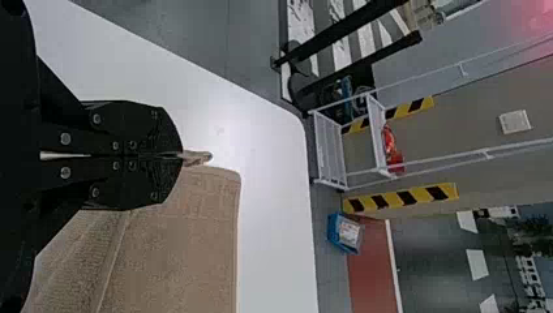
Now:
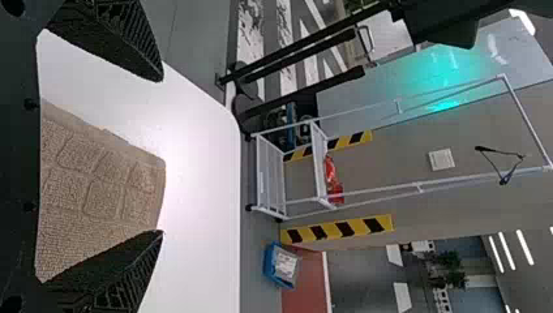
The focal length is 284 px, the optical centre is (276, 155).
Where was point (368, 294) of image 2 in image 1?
[436, 260]
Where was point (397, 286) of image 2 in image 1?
[470, 253]
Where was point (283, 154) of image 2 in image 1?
[341, 127]
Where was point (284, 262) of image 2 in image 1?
[348, 230]
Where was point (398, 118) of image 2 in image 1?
[462, 80]
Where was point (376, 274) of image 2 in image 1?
[445, 241]
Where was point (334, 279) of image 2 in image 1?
[399, 246]
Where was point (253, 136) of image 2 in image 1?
[310, 113]
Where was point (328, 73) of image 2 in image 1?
[384, 34]
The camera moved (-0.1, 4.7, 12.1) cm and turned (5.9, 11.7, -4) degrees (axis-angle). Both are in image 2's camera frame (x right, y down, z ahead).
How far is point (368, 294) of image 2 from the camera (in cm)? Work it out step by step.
Match in image 1: (436, 260)
Lens distortion: small
Without the rotation = (436, 260) rotated by (-5.9, -11.7, 4) degrees = (364, 293)
Parallax in x = 364 - 368 = -4 px, too small to triangulate
Depth: about 378.2 cm
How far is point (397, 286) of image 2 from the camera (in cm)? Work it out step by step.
Match in image 1: (470, 253)
Lens distortion: small
Without the rotation = (470, 253) rotated by (-5.9, -11.7, 4) degrees = (393, 285)
Parallax in x = 393 - 397 = -4 px, too small to triangulate
Depth: about 571.2 cm
